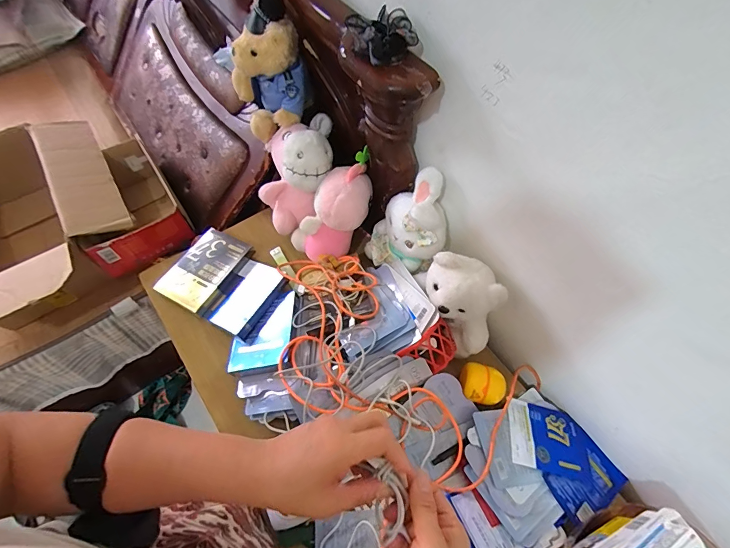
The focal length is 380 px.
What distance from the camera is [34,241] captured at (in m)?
1.011

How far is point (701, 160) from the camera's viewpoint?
13.26 inches

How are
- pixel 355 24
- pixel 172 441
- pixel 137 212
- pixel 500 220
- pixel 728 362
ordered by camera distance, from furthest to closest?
pixel 137 212 > pixel 500 220 > pixel 355 24 > pixel 728 362 > pixel 172 441

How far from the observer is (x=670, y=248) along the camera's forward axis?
1.308ft

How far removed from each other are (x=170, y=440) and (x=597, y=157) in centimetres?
50.1

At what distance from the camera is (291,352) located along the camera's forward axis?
673 millimetres

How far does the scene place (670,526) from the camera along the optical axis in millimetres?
488

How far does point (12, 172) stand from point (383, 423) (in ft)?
3.805

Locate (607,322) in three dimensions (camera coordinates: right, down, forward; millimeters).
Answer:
(332, 67, 526)

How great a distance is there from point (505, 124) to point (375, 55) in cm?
19.1

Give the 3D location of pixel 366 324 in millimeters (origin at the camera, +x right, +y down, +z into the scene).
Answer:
(2, 90, 682)

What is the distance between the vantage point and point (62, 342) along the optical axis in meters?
0.873

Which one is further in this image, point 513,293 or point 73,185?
point 73,185

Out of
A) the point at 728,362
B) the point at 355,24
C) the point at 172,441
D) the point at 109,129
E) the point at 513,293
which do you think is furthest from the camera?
the point at 109,129

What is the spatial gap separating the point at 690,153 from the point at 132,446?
540mm

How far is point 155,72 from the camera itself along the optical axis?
1.029 m

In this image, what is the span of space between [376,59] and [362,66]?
34 mm

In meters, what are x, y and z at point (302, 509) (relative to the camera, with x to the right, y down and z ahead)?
(-0.050, 0.188, 0.306)

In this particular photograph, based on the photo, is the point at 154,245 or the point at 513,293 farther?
the point at 154,245

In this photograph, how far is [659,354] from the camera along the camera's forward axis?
481 millimetres

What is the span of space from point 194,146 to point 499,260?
76.8 centimetres

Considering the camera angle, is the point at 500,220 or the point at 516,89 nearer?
the point at 516,89

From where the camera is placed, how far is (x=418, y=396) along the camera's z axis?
651 mm
